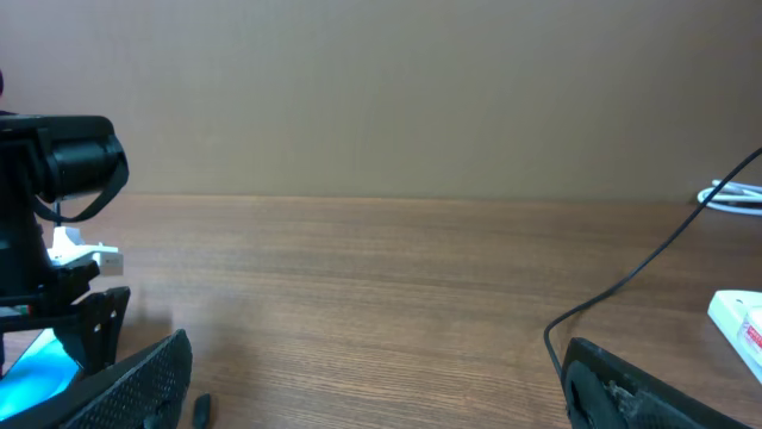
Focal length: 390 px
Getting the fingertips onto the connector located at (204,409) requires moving 13.3 centimeters left, 18.7 centimeters down and 13.2 centimeters forward.
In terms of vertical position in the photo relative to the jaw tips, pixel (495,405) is further down.
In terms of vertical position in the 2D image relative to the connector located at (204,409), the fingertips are further up.
